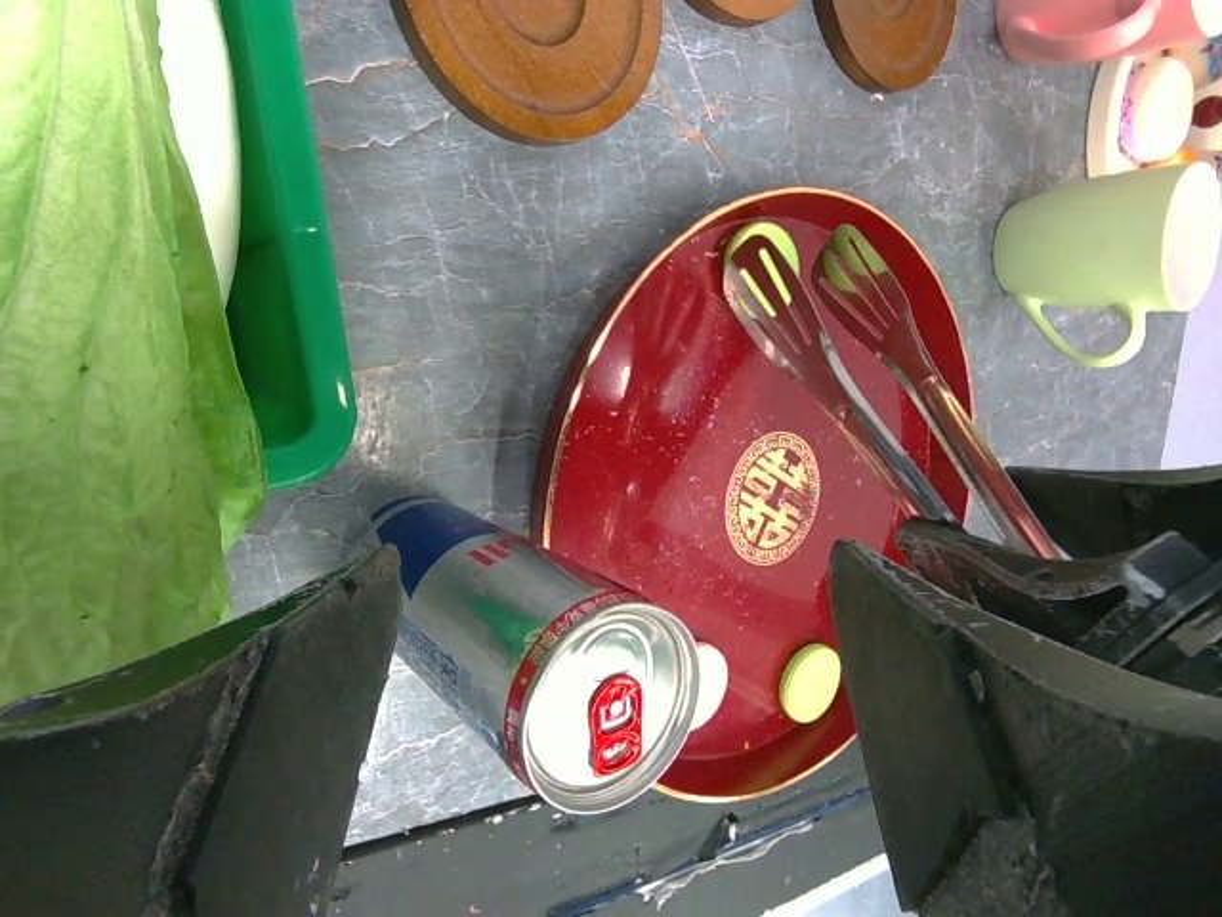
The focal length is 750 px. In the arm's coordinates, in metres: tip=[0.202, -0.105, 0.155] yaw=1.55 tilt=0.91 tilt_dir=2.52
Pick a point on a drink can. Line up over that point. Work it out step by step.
Drink can: pixel (558, 663)
Going straight down, the gripper lands at: (375, 464)
Error right in the picture ≈ -0.003 m
Error up in the picture ≈ -0.027 m
Picture right, in the arm's axes = (cos(yaw), sin(yaw)) = (cos(1.55), sin(1.55)) = (0.021, 1.000)
Picture up, in the arm's axes = (-sin(yaw), cos(yaw)) = (-1.000, 0.021)
Move = error right × picture right + error up × picture up = -0.003 × (0.021, 1.000) + (-0.027) × (-1.000, 0.021) = (0.027, -0.004) m
New position = tip + move = (0.202, -0.105) + (0.027, -0.004) = (0.229, -0.109) m
Distance to move = √(0.027² + (-0.004)²) = 0.027 m
Already lined up (within 0.02 m)? 0.027 ≥ 0.02, so no
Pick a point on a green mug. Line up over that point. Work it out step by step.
Green mug: pixel (1127, 243)
Going straight down, the gripper lands at: (375, 464)
Error right in the picture ≈ 0.394 m
Error up in the picture ≈ 0.096 m
Picture right, in the arm's axes = (cos(yaw), sin(yaw)) = (cos(1.55), sin(1.55)) = (0.021, 1.000)
Picture up, in the arm's axes = (-sin(yaw), cos(yaw)) = (-1.000, 0.021)
Move = error right × picture right + error up × picture up = 0.394 × (0.021, 1.000) + 0.096 × (-1.000, 0.021) = (-0.088, 0.396) m
New position = tip + move = (0.202, -0.105) + (-0.088, 0.396) = (0.114, 0.291) m
Distance to move = √((-0.088)² + 0.396²) = 0.406 m
Already lined up (within 0.02 m)? 0.406 ≥ 0.02, so no
